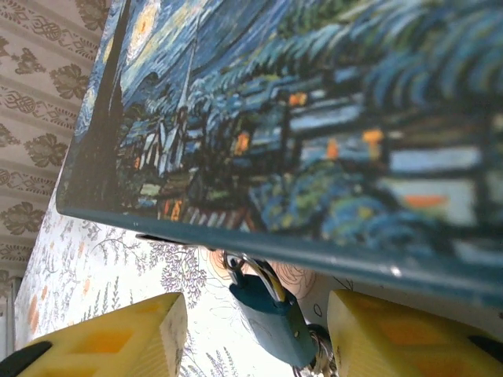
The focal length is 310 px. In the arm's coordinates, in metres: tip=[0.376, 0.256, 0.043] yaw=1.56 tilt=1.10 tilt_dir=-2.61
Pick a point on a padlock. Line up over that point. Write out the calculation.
Padlock: at (269, 306)
Spot straight below the gripper: (257, 305)
Gap right in the picture ≈ 0.006 m
Gap up in the picture ≈ -0.001 m
Picture right, in the arm's axes = (cos(yaw), sin(yaw)) = (cos(1.56), sin(1.56)) = (0.011, 1.000)
Picture up, in the arm's axes = (-sin(yaw), cos(yaw)) = (-1.000, 0.011)
Move = gap right × picture right + gap up × picture up = 0.006 × (0.011, 1.000) + (-0.001) × (-1.000, 0.011) = (0.001, 0.006) m
Goal = tip + move = (0.376, 0.256) + (0.001, 0.006) = (0.377, 0.262) m
Length of the move = √(0.001² + 0.006²) = 0.006 m
Lined up to begin with (within 0.02 m)? 0.006 < 0.02, so yes
